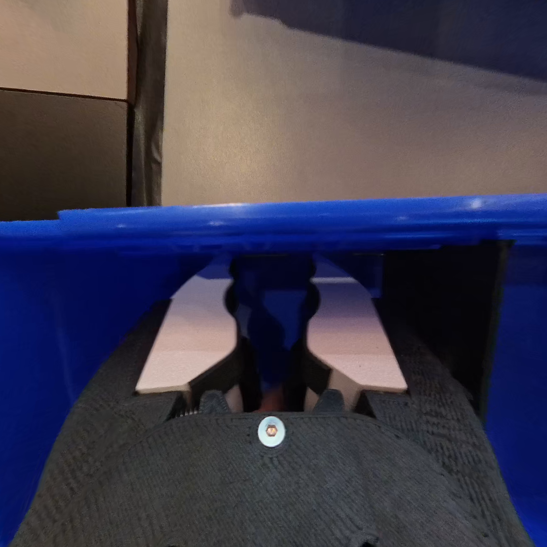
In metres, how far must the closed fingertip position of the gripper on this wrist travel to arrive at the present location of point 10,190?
0.175

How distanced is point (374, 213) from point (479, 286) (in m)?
0.052

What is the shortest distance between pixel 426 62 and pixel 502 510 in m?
0.189

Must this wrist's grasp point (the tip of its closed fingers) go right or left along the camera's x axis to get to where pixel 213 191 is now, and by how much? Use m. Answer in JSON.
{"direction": "left", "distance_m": 0.037}

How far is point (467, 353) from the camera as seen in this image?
76mm

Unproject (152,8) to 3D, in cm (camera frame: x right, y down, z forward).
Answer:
(-6.9, -15.1, 13.1)

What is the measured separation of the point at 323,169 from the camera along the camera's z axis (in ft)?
0.461

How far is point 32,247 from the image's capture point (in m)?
0.071

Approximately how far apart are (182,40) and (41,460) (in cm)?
20.8

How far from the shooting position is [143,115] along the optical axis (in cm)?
14.0

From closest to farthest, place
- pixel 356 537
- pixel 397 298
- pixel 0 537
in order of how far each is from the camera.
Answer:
pixel 356 537
pixel 0 537
pixel 397 298

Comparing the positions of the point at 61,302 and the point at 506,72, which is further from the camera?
the point at 506,72

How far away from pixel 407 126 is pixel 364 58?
45 mm

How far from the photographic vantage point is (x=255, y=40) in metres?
0.131

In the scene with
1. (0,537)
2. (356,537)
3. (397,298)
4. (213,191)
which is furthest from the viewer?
(213,191)

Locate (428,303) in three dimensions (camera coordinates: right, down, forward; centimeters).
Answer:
(6.6, 1.3, 9.7)

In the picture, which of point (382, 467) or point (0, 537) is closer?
point (382, 467)

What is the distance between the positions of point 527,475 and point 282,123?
0.963 feet

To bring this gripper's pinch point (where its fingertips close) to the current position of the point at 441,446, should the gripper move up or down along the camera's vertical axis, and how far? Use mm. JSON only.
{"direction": "down", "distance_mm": 48}

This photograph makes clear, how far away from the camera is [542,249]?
0.140m

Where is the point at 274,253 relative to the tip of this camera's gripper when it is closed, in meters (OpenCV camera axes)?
(0.001, -0.003, 0.004)

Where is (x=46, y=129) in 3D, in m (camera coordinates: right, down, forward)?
(-0.141, -0.089, 0.142)

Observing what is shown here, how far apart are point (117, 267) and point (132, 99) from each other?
110mm

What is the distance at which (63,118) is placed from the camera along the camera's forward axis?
14.1 centimetres

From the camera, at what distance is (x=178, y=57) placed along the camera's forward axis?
0.134 m

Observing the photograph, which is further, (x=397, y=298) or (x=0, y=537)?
(x=397, y=298)

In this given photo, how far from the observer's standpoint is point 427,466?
4.4 cm
